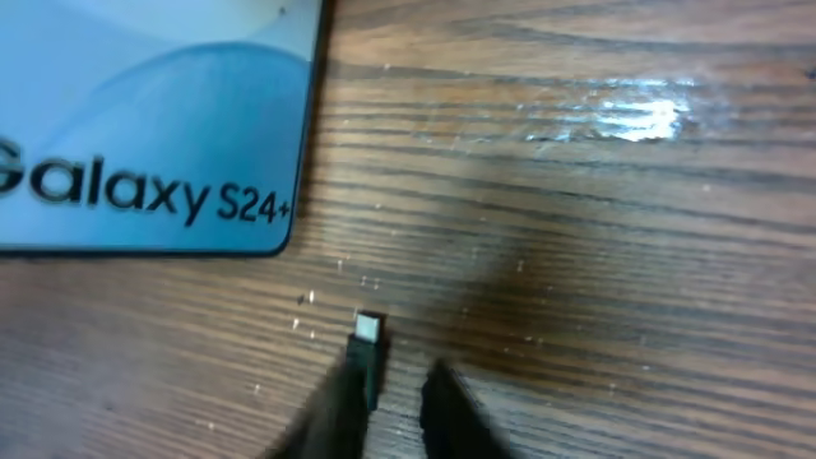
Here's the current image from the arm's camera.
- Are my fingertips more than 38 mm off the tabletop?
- Nope.
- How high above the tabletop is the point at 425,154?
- 0 mm.
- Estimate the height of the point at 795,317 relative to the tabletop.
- 0 mm.
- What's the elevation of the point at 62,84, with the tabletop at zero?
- 63 mm.
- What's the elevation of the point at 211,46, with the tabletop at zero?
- 40 mm.
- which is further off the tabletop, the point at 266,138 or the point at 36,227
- The point at 36,227.
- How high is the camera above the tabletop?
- 117 mm.
